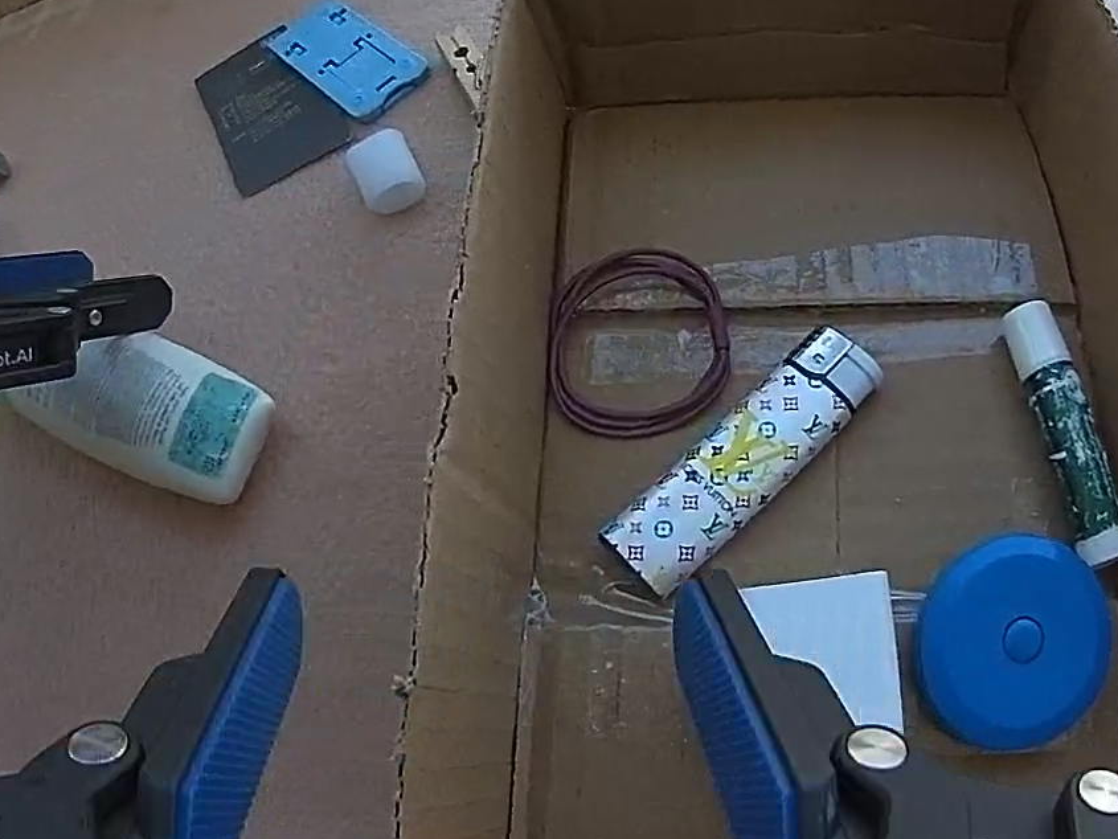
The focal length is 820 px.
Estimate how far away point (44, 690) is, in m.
0.239
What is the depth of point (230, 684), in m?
0.088
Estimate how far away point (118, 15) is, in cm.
41.1
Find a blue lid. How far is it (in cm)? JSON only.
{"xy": [1012, 637], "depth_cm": 14.5}
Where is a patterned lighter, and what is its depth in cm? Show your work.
Location: (814, 392)
Opposite edges: (715, 426), (777, 492)
Size in the image = sqrt((777 - 715)^2 + (492 - 426)^2) = 91 px
Actual size: about 2.2 cm
Distance = focal length * actual size / size in the image = 820 * 2.2 / 91 = 19.8 cm
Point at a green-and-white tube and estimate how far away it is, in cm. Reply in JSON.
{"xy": [1043, 361], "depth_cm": 17.1}
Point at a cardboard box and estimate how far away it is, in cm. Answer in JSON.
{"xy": [895, 135], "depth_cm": 22.2}
